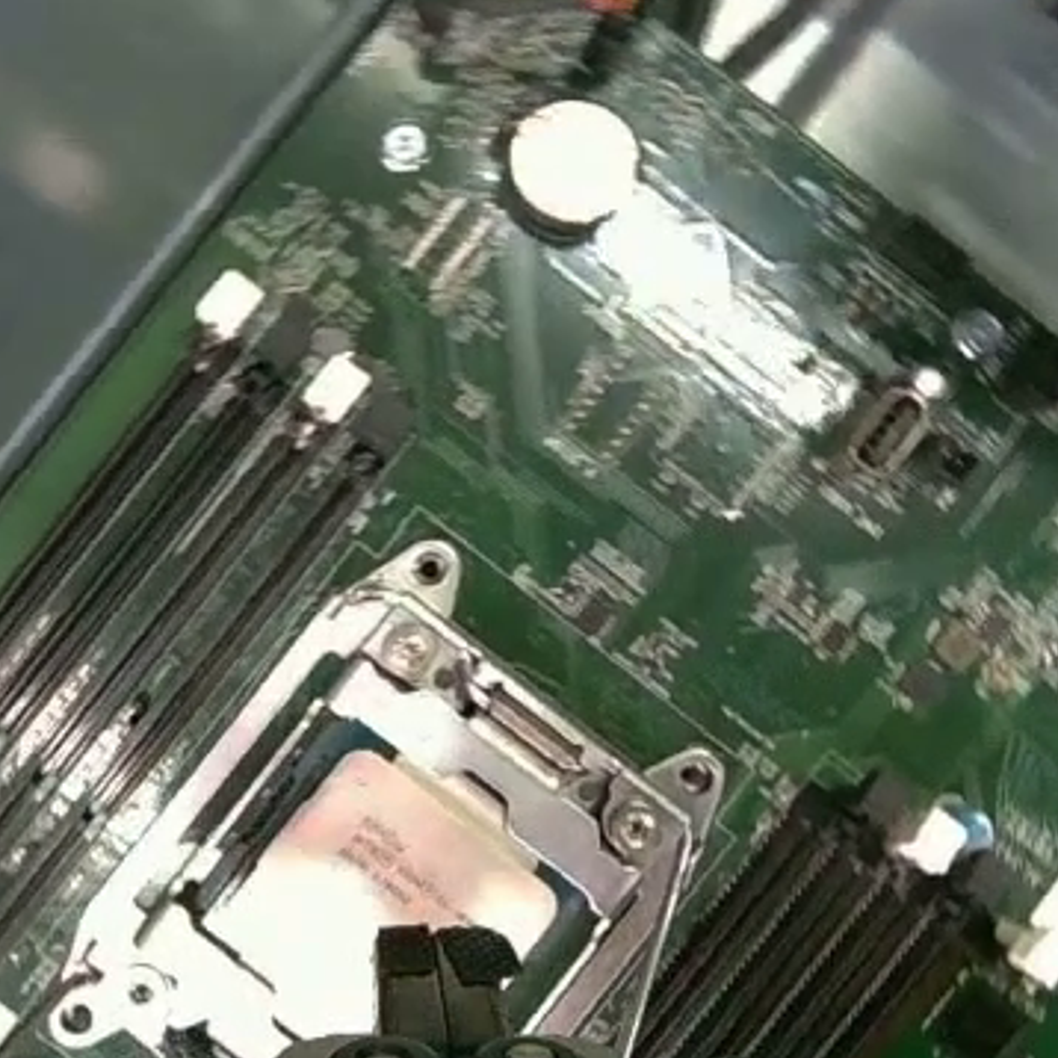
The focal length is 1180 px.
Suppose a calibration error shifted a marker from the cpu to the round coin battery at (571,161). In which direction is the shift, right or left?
Right
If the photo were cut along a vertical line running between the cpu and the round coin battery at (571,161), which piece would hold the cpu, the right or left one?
Left
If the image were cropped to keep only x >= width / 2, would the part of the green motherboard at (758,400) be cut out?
No
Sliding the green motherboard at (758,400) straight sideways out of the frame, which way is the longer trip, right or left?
Left
